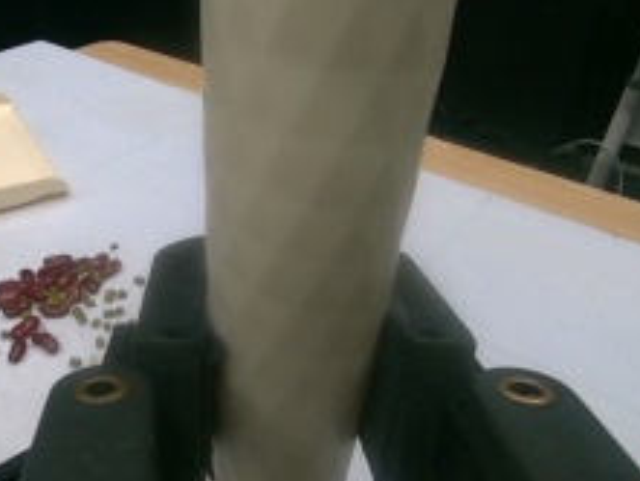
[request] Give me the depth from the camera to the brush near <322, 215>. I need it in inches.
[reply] 2.6 in
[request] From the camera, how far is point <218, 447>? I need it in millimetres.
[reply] 91 mm
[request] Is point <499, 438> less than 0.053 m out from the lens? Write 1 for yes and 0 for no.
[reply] 0
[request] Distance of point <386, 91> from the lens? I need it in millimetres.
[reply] 62 mm
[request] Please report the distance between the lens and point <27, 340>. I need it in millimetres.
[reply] 297 mm
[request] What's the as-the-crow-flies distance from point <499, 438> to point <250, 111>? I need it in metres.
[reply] 0.041 m
